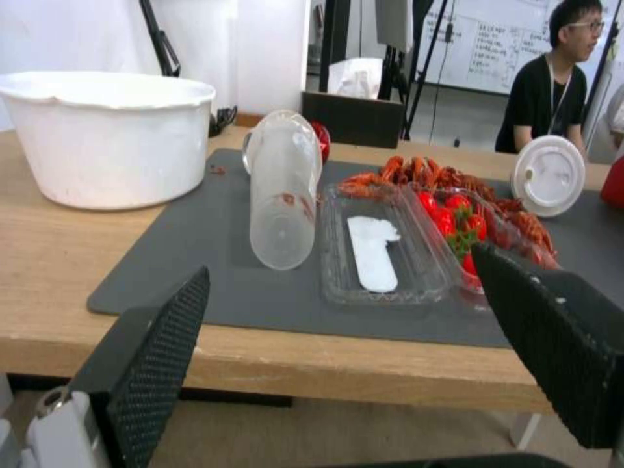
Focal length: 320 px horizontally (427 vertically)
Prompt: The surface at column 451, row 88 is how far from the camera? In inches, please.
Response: The camera's distance to the surface at column 451, row 88 comes out to 99 inches.

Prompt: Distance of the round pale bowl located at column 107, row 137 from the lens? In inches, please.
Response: The z-distance from the camera to the round pale bowl located at column 107, row 137 is 12 inches.

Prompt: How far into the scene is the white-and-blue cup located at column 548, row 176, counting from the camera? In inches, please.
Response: The distance between the lens and the white-and-blue cup located at column 548, row 176 is 18 inches.

